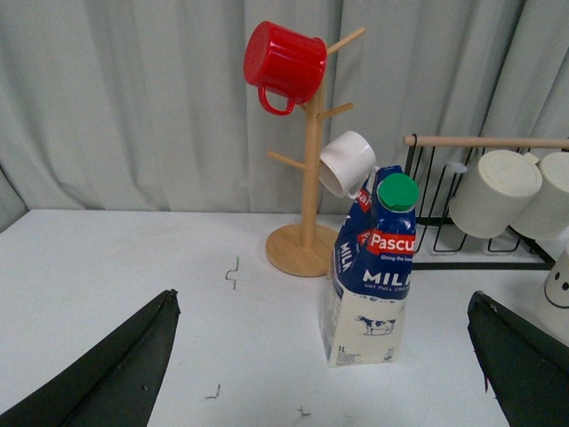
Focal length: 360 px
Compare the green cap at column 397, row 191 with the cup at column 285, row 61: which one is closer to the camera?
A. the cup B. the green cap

B

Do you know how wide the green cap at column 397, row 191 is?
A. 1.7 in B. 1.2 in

B

